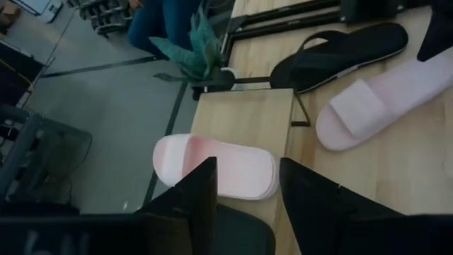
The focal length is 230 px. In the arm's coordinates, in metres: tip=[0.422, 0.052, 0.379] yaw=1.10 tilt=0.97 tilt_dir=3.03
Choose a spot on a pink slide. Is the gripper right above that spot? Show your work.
Pink slide: at (244, 172)
Going straight down, the gripper lands at: (333, 237)
Error right in the image ~ -0.090 m
Error up in the image ~ 0.078 m
Image right, in the arm's axes = (cos(yaw), sin(yaw)) = (cos(1.10), sin(1.10)) = (0.454, 0.891)
Image up, in the arm's axes = (-sin(yaw), cos(yaw)) = (-0.891, 0.454)
Move = error right * image right + error up * image up = -0.090 * (0.454, 0.891) + 0.078 * (-0.891, 0.454) = (-0.110, -0.045) m
Target = tip + move = (0.422, 0.052) + (-0.110, -0.045) = (0.312, 0.007) m
Distance to move = sqrt((-0.110)**2 + (-0.045)**2) = 0.119 m
Lined up (within 0.02 m)? 0.119 >= 0.02, so no
